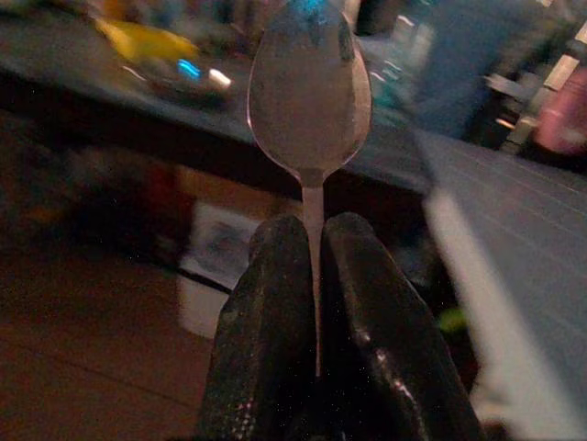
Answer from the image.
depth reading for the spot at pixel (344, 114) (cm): 11.5
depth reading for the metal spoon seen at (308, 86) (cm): 11.5
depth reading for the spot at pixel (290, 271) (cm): 6.9
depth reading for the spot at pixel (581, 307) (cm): 26.3
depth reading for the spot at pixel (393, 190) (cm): 45.0
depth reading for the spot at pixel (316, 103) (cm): 11.5
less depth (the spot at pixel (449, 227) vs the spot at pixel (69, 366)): spot at pixel (449, 227)
